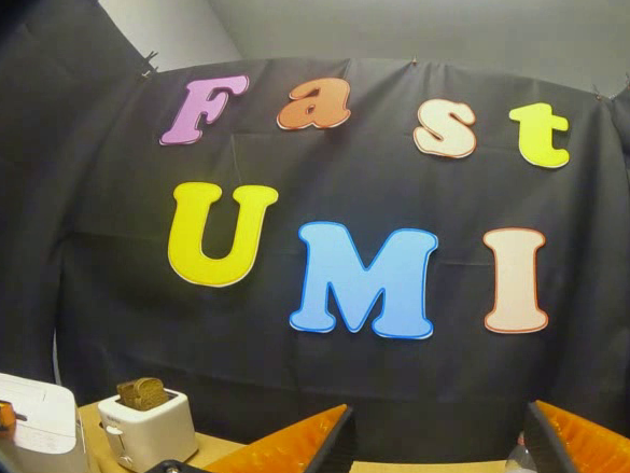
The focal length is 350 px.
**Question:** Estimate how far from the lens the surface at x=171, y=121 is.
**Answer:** 121.9 centimeters

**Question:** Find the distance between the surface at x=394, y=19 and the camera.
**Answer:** 222.4 centimeters

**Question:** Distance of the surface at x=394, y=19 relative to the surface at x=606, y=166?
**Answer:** 227.0 centimeters

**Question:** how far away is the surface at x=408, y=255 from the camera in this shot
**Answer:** 89.5 centimeters

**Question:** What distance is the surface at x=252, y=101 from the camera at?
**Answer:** 117.7 centimeters

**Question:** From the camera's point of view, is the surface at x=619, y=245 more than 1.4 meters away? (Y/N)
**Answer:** N

